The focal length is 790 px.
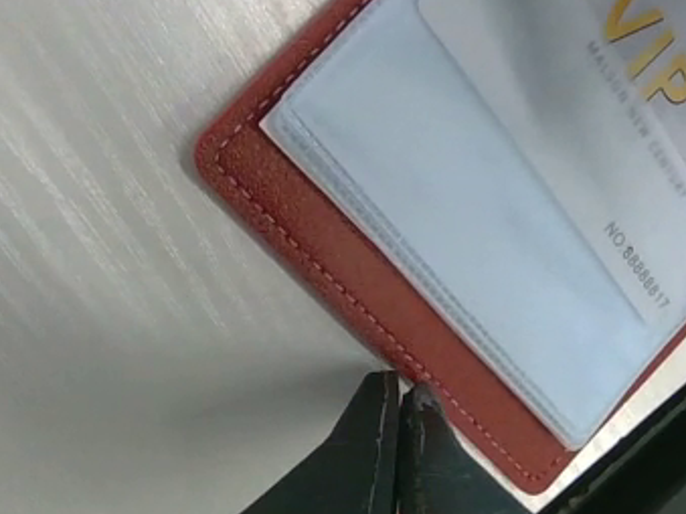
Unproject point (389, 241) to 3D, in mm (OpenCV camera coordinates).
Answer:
(8, -3, 142)

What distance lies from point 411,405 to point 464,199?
40mm

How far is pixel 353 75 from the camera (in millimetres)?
134

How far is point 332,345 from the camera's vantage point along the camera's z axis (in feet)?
0.476

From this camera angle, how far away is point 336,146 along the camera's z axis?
13.5 centimetres

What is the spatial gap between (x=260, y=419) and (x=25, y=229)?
0.051 metres

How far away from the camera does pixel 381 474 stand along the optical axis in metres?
0.096

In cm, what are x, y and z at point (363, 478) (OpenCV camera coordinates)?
(0.2, 2.7, 9.4)

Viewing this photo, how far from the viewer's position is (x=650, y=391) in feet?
0.583

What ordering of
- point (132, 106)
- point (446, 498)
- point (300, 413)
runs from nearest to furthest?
point (446, 498), point (132, 106), point (300, 413)

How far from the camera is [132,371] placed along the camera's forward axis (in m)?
0.133

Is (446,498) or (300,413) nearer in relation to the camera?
(446,498)

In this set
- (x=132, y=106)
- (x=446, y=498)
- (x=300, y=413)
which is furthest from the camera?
(x=300, y=413)

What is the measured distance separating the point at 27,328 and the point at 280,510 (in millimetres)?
62

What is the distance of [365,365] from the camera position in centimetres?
14.8

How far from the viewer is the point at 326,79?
13.3cm

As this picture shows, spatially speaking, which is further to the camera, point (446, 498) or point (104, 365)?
point (104, 365)

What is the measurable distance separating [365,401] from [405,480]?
3.3 cm

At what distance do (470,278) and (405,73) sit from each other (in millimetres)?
39

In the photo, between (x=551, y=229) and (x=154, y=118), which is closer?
(x=154, y=118)

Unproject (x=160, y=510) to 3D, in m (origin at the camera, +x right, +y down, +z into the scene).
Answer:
(-0.032, 0.045, 0.140)

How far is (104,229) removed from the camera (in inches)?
5.01
